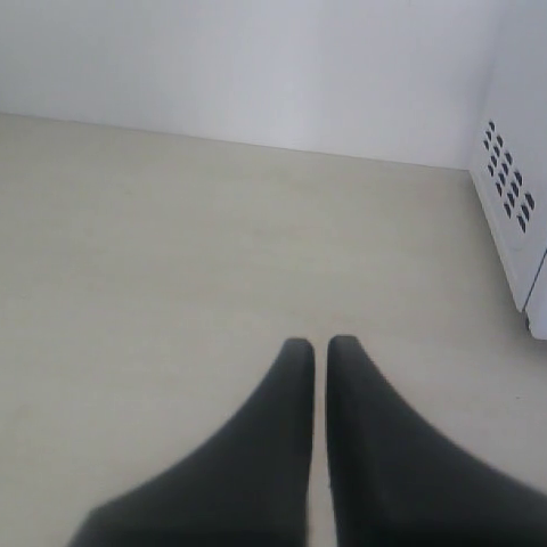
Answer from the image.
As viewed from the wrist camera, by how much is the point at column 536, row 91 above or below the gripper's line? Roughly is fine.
Up 3 cm
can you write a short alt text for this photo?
a robot gripper's dark fingers reach over a mostly bare, pale surface with part of a white, perforated object at the right.
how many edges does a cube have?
twelve edges
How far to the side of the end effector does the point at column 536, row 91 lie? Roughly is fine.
Right 17 cm
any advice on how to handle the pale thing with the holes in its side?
keep its holes uncovered in case they're vents, and hold it by its solid sides.
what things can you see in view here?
dark gripper fingers, a pale flat surface, a white wall, a white object with holes
